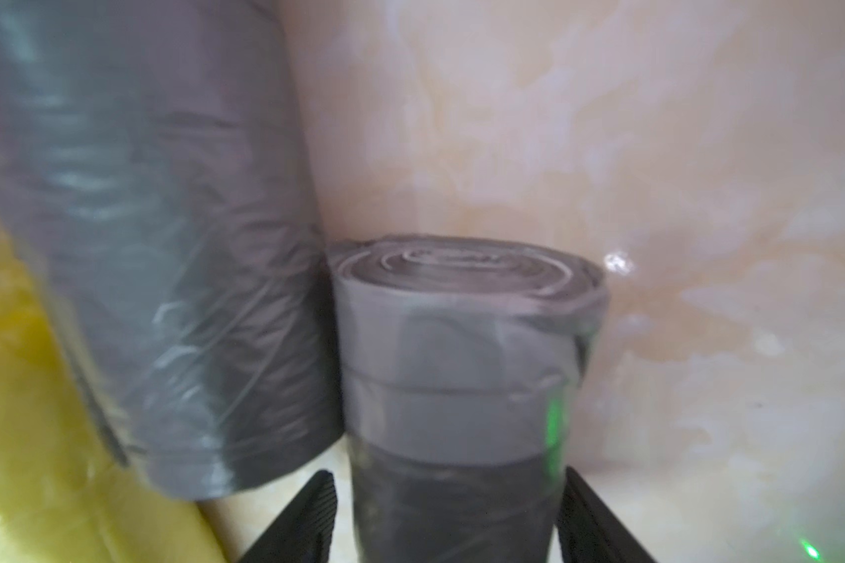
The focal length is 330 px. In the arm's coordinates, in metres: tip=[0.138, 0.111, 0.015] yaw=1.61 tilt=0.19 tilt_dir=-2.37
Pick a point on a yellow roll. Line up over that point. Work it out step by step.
Yellow roll: at (70, 530)
Where the gripper would land: (445, 460)
Error right in the image ≈ -0.083 m
Error up in the image ≈ 0.005 m, ignoring height (the point only appears below the landing spot because of the viewpoint)
Image right, in the arm's axes = (cos(yaw), sin(yaw)) = (cos(1.61), sin(1.61)) = (-0.039, 0.999)
Image up, in the arm's axes = (-sin(yaw), cos(yaw)) = (-0.999, -0.039)
Move = error right * image right + error up * image up = -0.083 * (-0.039, 0.999) + 0.005 * (-0.999, -0.039) = (-0.002, -0.083) m
Target = tip + move = (0.138, 0.111) + (-0.002, -0.083) = (0.136, 0.028) m
Length of the move = sqrt((-0.002)^2 + (-0.083)^2) = 0.083 m
Lined up already (within 0.02 m)? 0.083 >= 0.02, so no
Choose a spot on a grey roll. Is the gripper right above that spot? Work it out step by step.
Grey roll: at (146, 172)
Where the gripper would land: (445, 460)
Error right in the image ≈ -0.039 m
Error up in the image ≈ 0.079 m
Image right, in the arm's axes = (cos(yaw), sin(yaw)) = (cos(1.61), sin(1.61)) = (-0.039, 0.999)
Image up, in the arm's axes = (-sin(yaw), cos(yaw)) = (-0.999, -0.039)
Move = error right * image right + error up * image up = -0.039 * (-0.039, 0.999) + 0.079 * (-0.999, -0.039) = (-0.077, -0.042) m
Target = tip + move = (0.138, 0.111) + (-0.077, -0.042) = (0.061, 0.069) m
Length of the move = sqrt((-0.077)^2 + (-0.042)^2) = 0.088 m
Lined up (within 0.02 m)? 0.088 >= 0.02, so no
